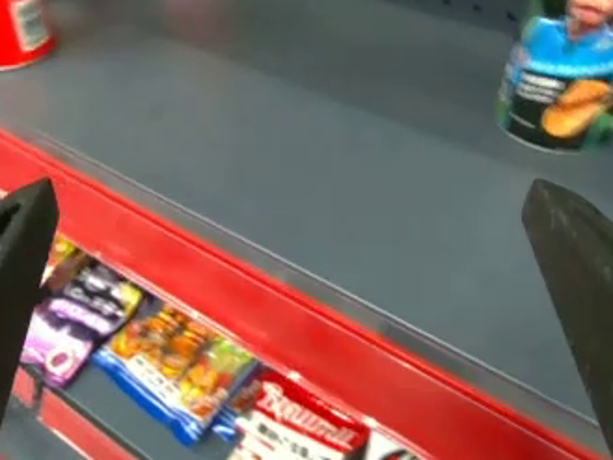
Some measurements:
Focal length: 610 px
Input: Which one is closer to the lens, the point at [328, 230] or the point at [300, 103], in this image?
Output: The point at [328, 230] is closest.
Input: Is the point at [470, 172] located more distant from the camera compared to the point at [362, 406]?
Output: yes
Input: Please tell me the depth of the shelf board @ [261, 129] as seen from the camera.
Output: The camera is 36.4 centimeters from the shelf board @ [261, 129].
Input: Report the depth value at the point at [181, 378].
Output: The point at [181, 378] sits about 67.6 centimeters away.
